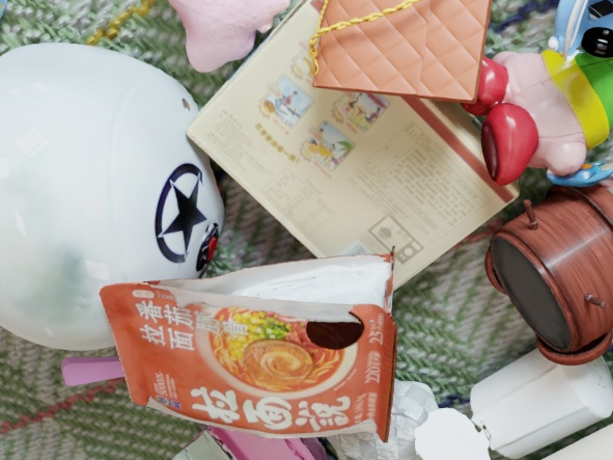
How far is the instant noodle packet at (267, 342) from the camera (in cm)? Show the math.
Edge pixels: (122, 369), (396, 346)
Real size ≈ 21.8 cm
Apparent size = √((396 - 122)² + (369 - 346)²) = 275 px
Focal length ≈ 950 px
Distance = focal length · real size / apparent size = 950 · 21.8 / 275 = 75.3 cm
